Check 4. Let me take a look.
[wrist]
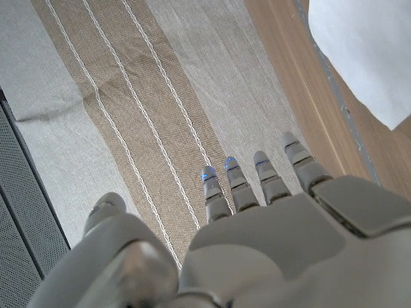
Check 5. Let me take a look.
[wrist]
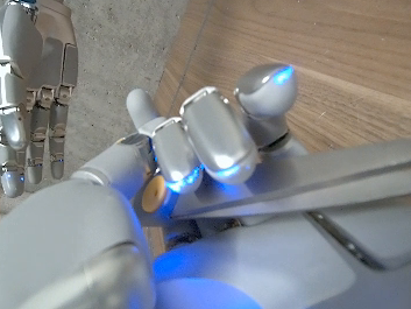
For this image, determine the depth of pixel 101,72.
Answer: Roughly 75.8 cm.
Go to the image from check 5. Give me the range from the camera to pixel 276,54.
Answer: That's 30.7 cm.
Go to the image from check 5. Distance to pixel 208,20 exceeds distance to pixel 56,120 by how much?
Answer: Roughly 23.2 cm.
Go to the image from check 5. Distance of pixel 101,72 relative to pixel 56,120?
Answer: Roughly 49.0 cm in a straight line.
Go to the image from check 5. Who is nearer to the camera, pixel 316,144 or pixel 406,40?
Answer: Looks like pixel 406,40.
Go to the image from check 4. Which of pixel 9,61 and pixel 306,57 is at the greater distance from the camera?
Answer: Farther: pixel 9,61
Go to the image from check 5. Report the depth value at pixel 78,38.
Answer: Close to 70.5 cm.
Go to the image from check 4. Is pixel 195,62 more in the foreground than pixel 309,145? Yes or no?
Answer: no
